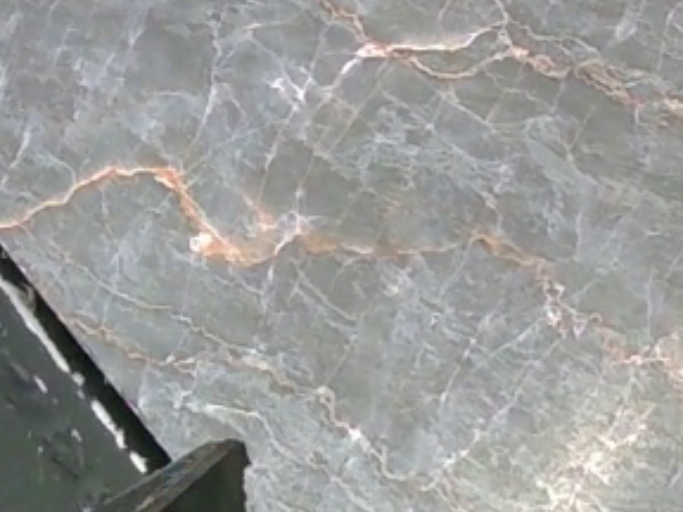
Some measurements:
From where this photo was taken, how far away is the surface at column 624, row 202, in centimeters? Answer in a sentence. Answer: In this image, the depth of the surface at column 624, row 202 is roughly 22.3 cm.
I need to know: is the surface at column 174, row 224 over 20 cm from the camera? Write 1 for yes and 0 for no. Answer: 1
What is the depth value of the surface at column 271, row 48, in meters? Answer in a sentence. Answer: The distance from the camera to the surface at column 271, row 48 is 0.291 m.
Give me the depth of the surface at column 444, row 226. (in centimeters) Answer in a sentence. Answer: The surface at column 444, row 226 has a depth from the camera of 24.4 cm.
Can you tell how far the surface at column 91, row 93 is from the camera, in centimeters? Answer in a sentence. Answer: Seen from the camera, the surface at column 91, row 93 lies at a depth of 31.9 cm.
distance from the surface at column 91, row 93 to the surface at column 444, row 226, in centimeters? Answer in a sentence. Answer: The estimated distance from the surface at column 444, row 226 to the surface at column 91, row 93 is 12.7 cm.
